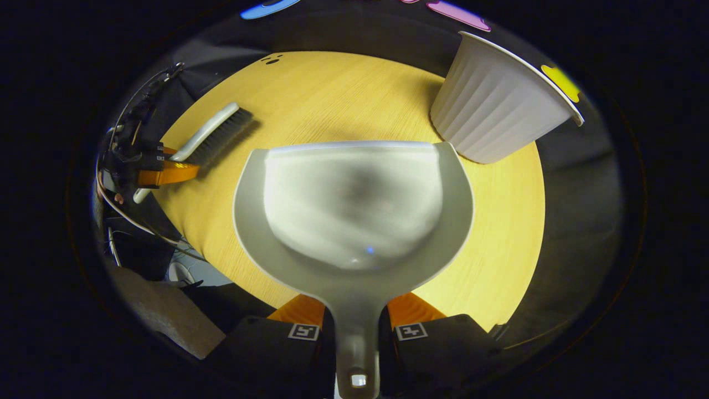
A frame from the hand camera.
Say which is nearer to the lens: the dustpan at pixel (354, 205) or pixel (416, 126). the dustpan at pixel (354, 205)
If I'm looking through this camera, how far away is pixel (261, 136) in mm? approx. 239mm
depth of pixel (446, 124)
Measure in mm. approx. 221mm
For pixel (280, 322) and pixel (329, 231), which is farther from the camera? pixel (329, 231)
